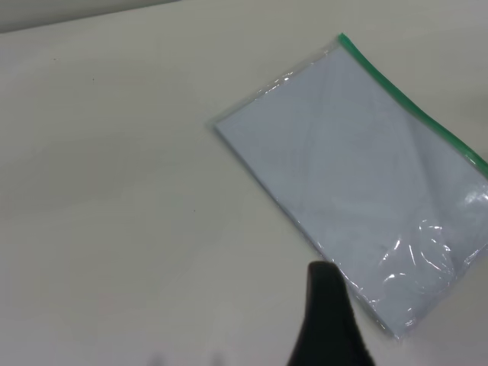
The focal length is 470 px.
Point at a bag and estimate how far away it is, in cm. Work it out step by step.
Location: (358, 168)
Opposite edges: (287, 73), (460, 276)
Size in the image = √((460 - 287)² + (276 - 73)²) = 267 px
Physical size ≈ 31.4 cm
Depth = focal length × physical size / size in the image = 470 × 31.4 / 267 = 55.3 cm
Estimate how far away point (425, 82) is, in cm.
62.7
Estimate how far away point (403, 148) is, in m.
0.579
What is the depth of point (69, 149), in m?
0.509
